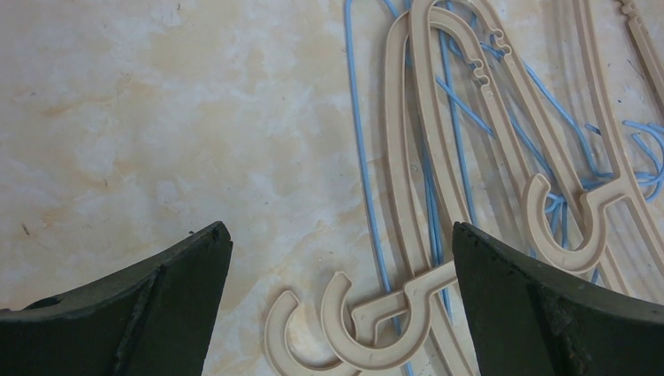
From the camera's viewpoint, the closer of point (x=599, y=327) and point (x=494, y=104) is point (x=599, y=327).
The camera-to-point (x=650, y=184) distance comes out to 12.8 inches.
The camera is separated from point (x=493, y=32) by 12.0 inches.
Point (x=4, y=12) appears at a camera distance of 10.4 inches.
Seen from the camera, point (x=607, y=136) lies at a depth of 11.9 inches.
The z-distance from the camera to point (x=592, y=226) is 10.9 inches.
